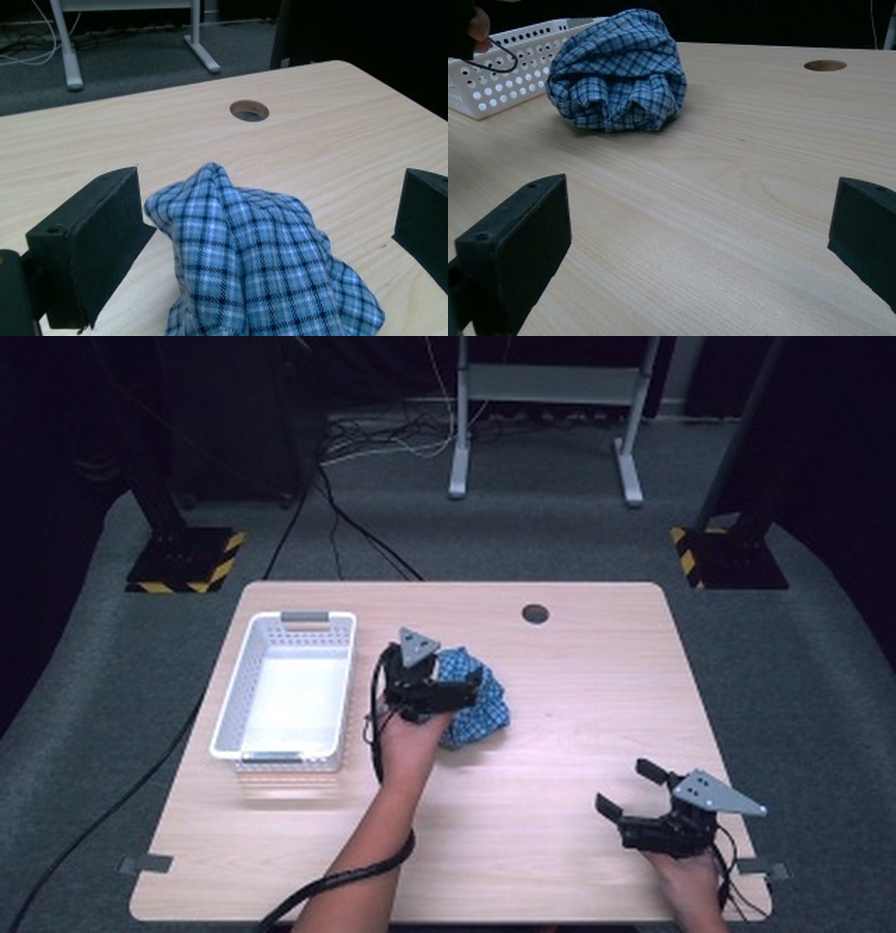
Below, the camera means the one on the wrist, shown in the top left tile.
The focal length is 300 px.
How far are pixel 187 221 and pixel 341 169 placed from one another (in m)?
0.228

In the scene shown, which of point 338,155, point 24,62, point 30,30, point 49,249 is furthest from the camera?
point 30,30

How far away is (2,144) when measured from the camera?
0.999 ft

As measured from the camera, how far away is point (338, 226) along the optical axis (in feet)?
0.851

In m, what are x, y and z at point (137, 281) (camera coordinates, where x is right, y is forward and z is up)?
(-0.059, 0.213, -0.078)

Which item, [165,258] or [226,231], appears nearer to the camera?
[226,231]

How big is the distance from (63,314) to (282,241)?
95 mm

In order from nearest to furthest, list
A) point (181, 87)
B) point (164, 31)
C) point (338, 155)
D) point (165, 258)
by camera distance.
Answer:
point (165, 258), point (338, 155), point (181, 87), point (164, 31)

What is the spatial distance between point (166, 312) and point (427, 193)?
0.174 metres

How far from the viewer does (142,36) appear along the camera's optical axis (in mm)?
2096

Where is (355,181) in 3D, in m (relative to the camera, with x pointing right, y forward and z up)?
(0.134, 0.302, -0.014)

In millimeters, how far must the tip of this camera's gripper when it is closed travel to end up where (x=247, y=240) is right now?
33

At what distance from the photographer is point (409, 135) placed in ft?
1.224

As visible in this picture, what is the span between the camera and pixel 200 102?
1.275ft

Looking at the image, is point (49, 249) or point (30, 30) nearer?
point (49, 249)

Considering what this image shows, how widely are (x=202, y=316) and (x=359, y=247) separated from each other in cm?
17.7

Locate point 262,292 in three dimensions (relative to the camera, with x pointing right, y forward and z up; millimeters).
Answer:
(16, 123, -51)

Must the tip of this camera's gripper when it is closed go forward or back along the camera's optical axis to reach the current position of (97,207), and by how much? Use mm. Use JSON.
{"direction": "back", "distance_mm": 39}

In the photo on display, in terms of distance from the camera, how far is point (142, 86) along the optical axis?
1.629 m

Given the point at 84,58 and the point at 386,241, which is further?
the point at 84,58

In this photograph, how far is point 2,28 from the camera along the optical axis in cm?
183.7

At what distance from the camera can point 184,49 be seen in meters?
1.999

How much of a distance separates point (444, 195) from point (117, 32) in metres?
2.373

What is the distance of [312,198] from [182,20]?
7.562 ft

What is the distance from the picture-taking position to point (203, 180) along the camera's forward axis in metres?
0.154

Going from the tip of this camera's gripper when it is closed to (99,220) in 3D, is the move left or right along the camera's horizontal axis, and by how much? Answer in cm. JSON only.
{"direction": "left", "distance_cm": 4.6}

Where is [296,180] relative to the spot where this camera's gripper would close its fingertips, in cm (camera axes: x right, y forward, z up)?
(5.5, 18.6, -0.4)
